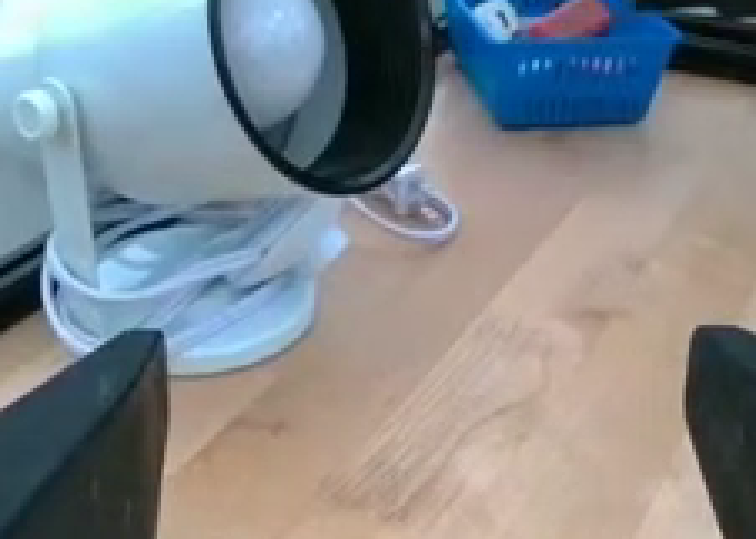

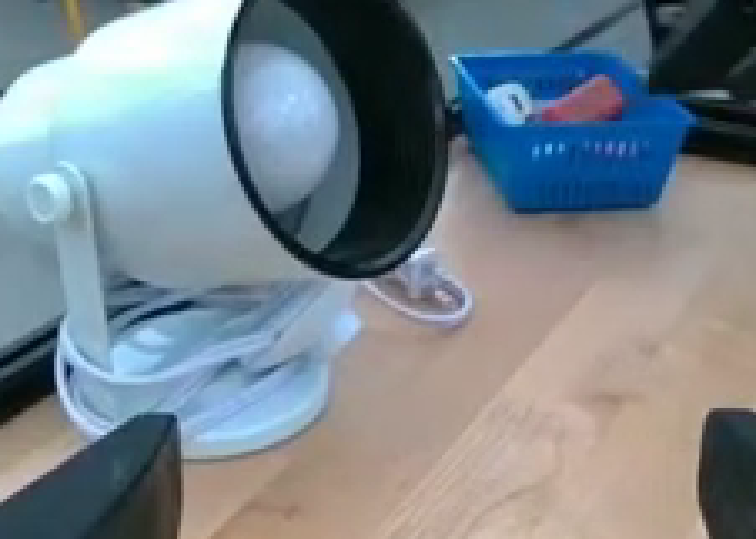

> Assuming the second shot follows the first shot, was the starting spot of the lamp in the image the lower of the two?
No.
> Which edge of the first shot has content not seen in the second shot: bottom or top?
Bottom.
